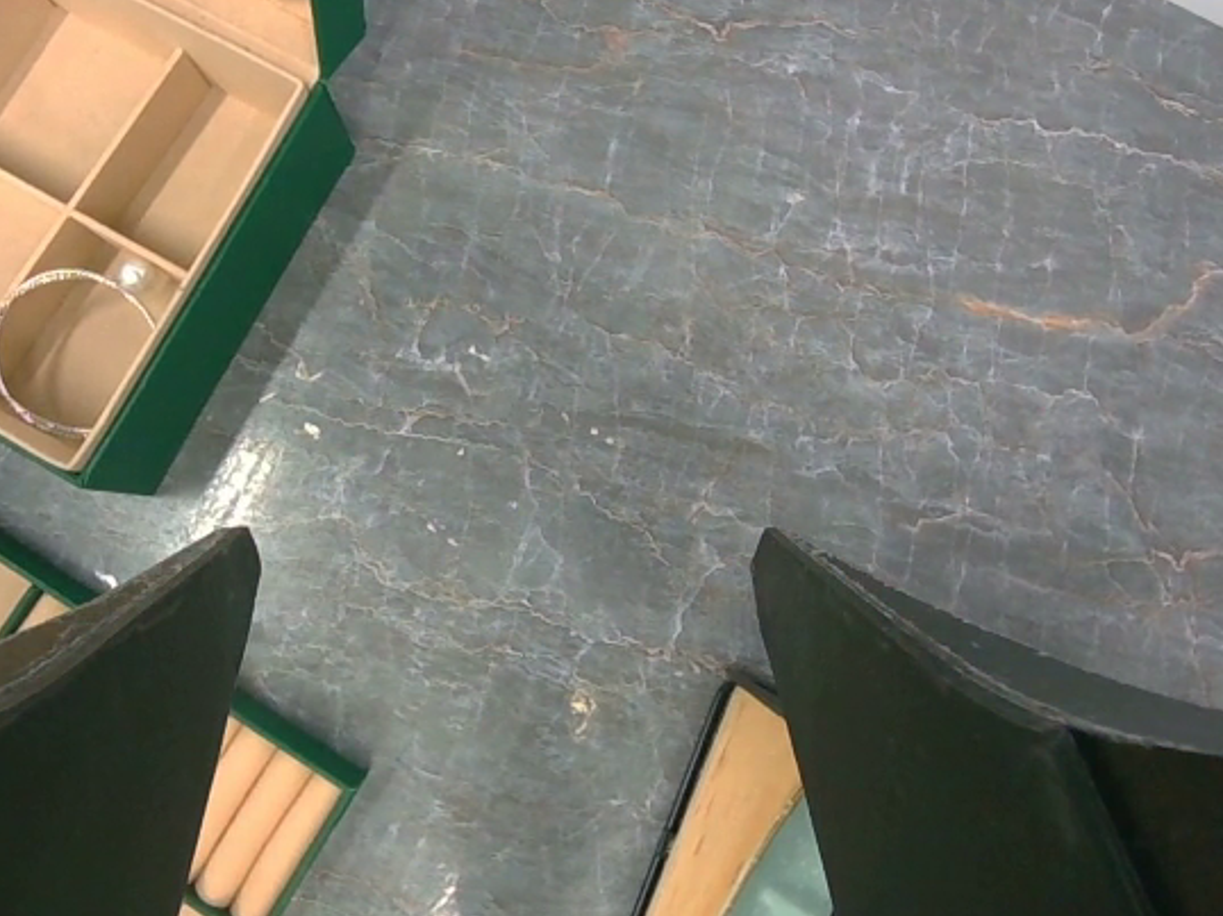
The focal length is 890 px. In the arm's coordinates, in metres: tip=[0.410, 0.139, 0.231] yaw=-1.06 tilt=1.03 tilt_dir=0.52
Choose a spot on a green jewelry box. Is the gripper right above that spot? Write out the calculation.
Green jewelry box: at (55, 73)
Where the gripper would land: (517, 568)
Error right in the image ≈ -0.202 m
Error up in the image ≈ 0.216 m
Image right, in the arm's axes = (cos(yaw), sin(yaw)) = (cos(-1.06), sin(-1.06)) = (0.489, -0.872)
Image up, in the arm's axes = (-sin(yaw), cos(yaw)) = (0.872, 0.489)
Move = error right × image right + error up × image up = -0.202 × (0.489, -0.872) + 0.216 × (0.872, 0.489) = (0.090, 0.282) m
New position = tip + move = (0.410, 0.139) + (0.090, 0.282) = (0.500, 0.421) m
Length of the move = √(0.090² + 0.282²) = 0.296 m
Lined up (within 0.02 m)? 0.296 ≥ 0.02, so no
